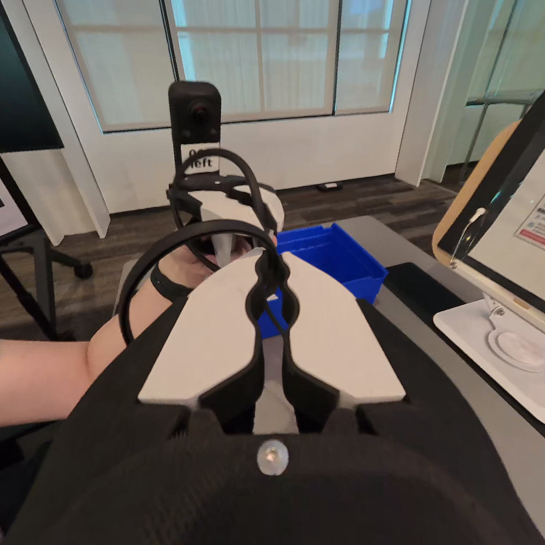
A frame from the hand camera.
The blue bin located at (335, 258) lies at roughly sixty-five centimetres from the camera.
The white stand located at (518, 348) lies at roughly forty-five centimetres from the camera.
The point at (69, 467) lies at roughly five centimetres from the camera.
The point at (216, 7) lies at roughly two hundred seventeen centimetres from the camera.
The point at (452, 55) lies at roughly two hundred forty-seven centimetres from the camera.
